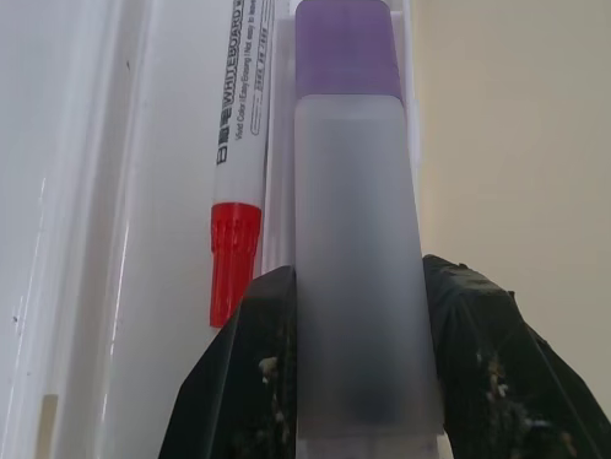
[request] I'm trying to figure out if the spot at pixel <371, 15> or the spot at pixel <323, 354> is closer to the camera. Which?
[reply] the spot at pixel <323, 354>
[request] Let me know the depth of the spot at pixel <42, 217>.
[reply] approx. 129 mm
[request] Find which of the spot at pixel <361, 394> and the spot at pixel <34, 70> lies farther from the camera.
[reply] the spot at pixel <34, 70>
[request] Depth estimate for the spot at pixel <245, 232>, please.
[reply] approx. 127 mm
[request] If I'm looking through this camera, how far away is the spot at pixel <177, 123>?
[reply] approx. 145 mm
